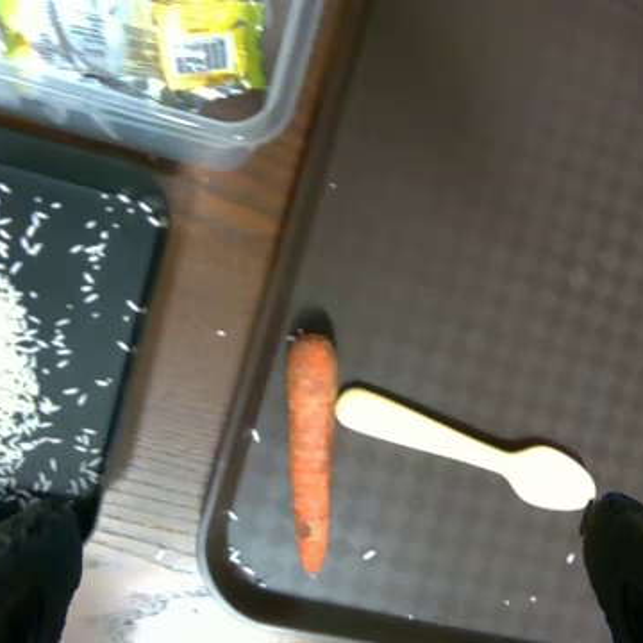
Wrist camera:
How far does the smooth yellow spoon at column 551, row 481 sit from the gripper fingertips? Measure in centimeters. Leave out the unit.
28.5
Would the carrot at column 313, row 363 remain out ahead of the end effector after it moves 30 cm forward?
no
